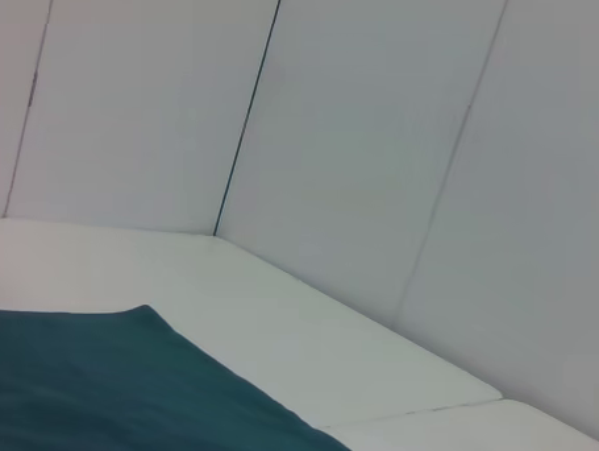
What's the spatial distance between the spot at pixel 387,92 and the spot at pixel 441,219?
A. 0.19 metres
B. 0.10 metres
A.

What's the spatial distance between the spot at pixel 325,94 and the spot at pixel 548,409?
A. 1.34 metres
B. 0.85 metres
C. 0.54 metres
C.

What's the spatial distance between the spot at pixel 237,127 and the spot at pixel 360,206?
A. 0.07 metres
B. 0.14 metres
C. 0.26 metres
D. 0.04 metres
C.

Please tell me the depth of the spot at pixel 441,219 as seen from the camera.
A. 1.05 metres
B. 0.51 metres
A.

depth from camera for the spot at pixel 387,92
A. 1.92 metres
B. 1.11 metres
B.

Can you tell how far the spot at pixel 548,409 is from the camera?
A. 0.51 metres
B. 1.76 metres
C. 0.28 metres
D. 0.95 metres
D.

